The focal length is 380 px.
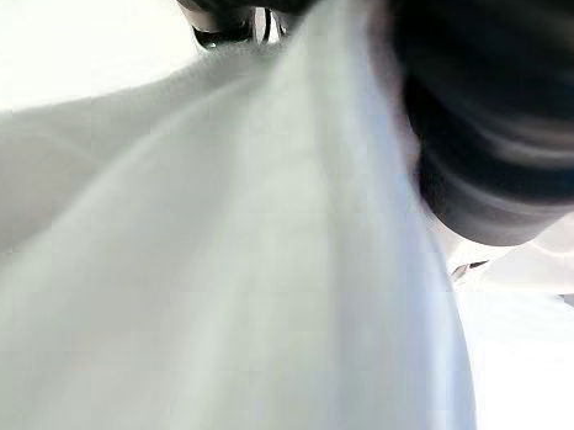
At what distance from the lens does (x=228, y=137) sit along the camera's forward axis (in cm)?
9.5

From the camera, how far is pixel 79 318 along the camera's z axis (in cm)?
12.4

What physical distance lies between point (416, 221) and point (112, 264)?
94 mm

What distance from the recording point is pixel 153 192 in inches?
4.55

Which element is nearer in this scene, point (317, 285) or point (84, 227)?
point (317, 285)

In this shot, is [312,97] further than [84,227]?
No

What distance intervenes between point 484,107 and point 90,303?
11.9 cm

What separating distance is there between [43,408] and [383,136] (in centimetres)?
11.3

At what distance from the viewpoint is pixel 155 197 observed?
11.5 cm

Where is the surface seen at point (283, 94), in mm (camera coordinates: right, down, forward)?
(0, -25, 80)

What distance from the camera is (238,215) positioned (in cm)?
9.2

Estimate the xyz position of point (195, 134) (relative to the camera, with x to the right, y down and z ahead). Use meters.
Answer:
(-0.023, -0.020, 0.104)

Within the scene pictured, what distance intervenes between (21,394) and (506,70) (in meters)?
0.138

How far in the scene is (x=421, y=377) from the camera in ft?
0.200

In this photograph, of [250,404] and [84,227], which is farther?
[84,227]

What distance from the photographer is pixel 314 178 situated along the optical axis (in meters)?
0.076

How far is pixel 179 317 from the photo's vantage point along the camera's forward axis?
10.9cm

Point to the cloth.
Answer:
[240, 303]
